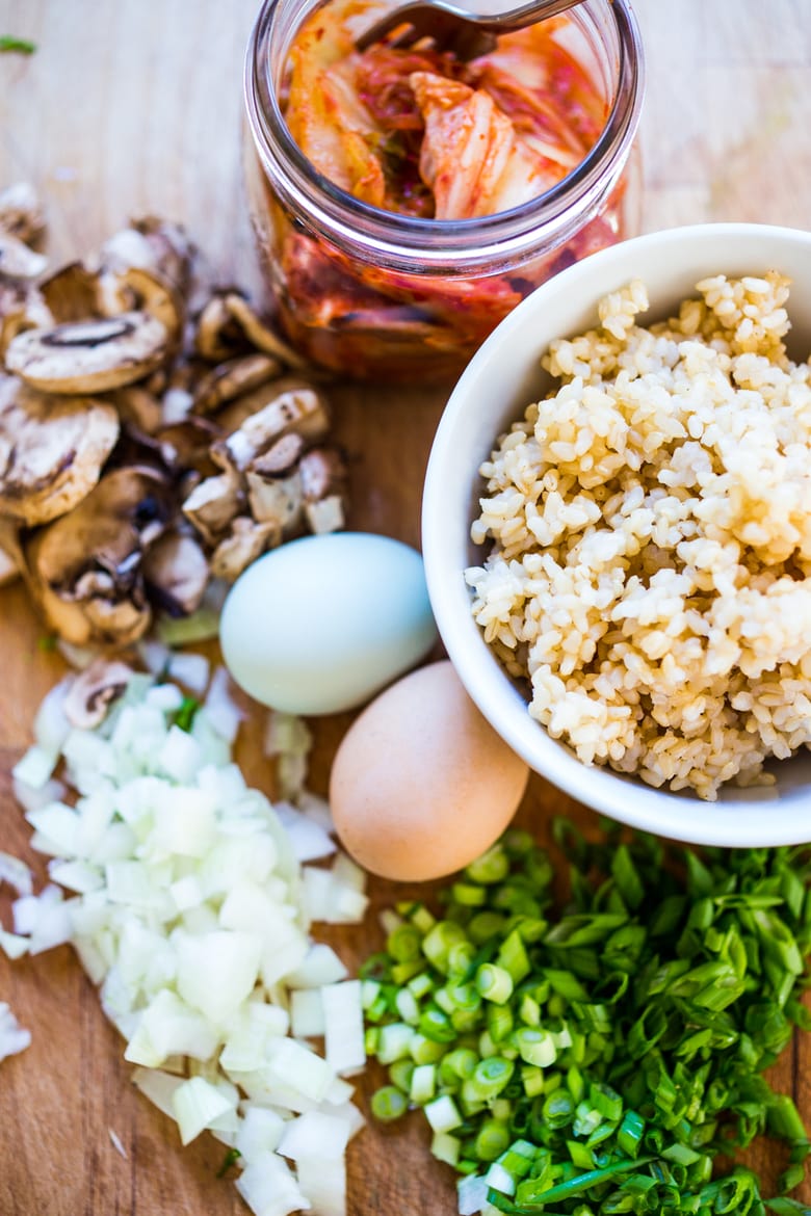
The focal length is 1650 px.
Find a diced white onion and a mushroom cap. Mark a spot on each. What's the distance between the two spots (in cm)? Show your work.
Diced white onion: pixel (343, 1027), depth ≈ 41.6 cm
Mushroom cap: pixel (100, 559), depth ≈ 42.4 cm
Offset in the image plane ≈ 13.3 cm
Depth offset = 42.4 − 41.6 = 0.8 cm
Total distance = √(offset in the image plane² + depth offset²) = √(13.3² + 0.8²) = 13.3 cm
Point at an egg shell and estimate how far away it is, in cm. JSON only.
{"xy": [422, 778], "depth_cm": 38.4}
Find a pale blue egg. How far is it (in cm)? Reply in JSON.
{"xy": [328, 620], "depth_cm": 39.9}
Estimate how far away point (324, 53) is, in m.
0.39
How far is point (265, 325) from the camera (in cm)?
43.6
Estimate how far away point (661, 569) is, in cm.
35.3
